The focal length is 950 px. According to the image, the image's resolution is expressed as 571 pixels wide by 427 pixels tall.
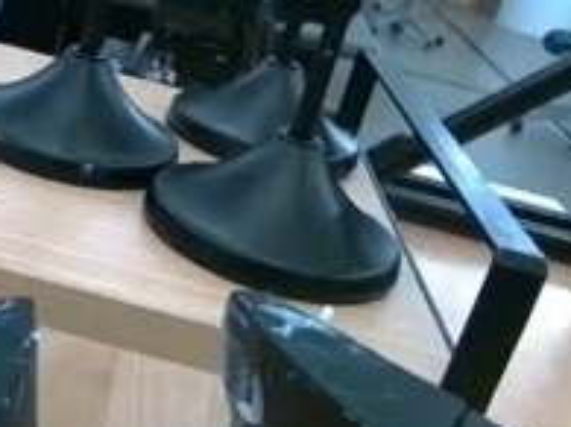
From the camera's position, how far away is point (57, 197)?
0.795 feet

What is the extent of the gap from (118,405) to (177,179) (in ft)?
0.660

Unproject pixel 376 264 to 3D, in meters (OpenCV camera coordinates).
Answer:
(0.020, 0.012, 0.245)

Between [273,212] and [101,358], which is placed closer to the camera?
[273,212]

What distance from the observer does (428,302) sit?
0.251 metres

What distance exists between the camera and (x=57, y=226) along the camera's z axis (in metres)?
0.227

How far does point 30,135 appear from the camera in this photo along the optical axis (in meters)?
0.254

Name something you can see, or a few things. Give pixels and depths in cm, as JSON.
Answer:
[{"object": "holders", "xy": [282, 212], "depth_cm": 24.2}]

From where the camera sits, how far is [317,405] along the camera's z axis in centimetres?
8.3

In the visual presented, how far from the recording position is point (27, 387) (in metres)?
0.085

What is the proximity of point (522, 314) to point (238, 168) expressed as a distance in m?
0.079

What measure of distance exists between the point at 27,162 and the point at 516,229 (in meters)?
0.122

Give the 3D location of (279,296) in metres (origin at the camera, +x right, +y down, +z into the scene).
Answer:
(-0.003, 0.019, 0.232)

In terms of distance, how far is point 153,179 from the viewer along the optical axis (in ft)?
0.830

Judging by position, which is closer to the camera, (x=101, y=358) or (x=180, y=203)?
(x=180, y=203)

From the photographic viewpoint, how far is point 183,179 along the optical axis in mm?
252

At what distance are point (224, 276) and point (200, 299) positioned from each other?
1.6 centimetres
